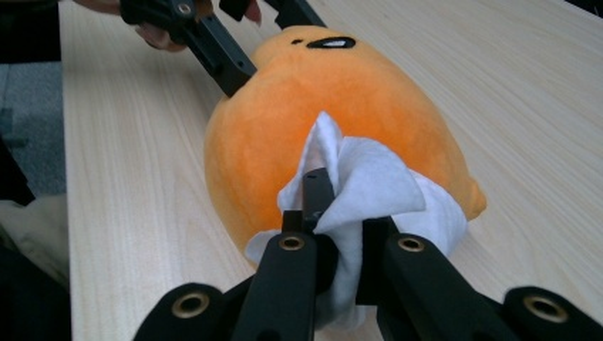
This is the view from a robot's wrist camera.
**The crumpled white tissue at (369,185) or the plush toy at (320,91): which one is farther away from the camera?**
the plush toy

**Which is the far one, the spot at pixel (568,155) or the spot at pixel (481,283)?**
the spot at pixel (568,155)

**The crumpled white tissue at (369,185) and the plush toy at (320,91): distance, in inches?**
approx. 1.9in

**Is the spot at pixel (86,212) more remote from the camera than the spot at pixel (299,40)?**
yes

**What depth does the camera see the spot at pixel (505,267) at, in inches?**
approx. 7.2in

**which one closer to camera, the spot at pixel (30,210) or the spot at pixel (286,162)?**
the spot at pixel (286,162)

